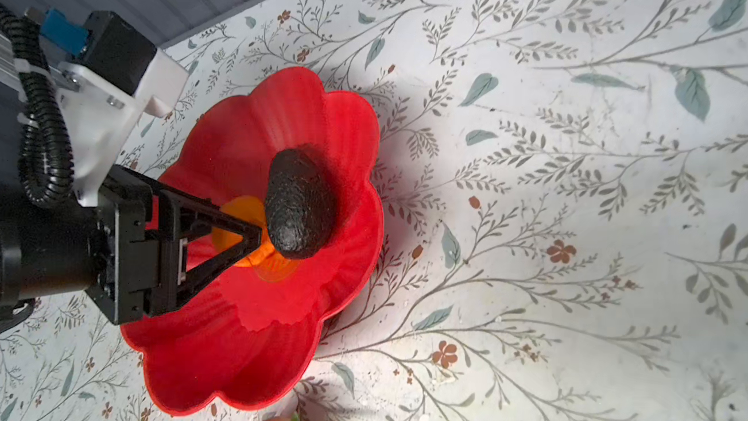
[request] In the frame, which way do you look from the avocado to find the red flower-shaped fruit bowl at (232, 350): down or up?
a. up b. down
[reply] b. down
[request] Which way does the red flower-shaped fruit bowl at (232, 350) need to move, left or right, to be horizontally centred in the photo?
a. left b. right
[reply] b. right
[request] Is the avocado too wide for the jaws at an opening of 12 centimeters?
a. Yes b. No
[reply] b. No
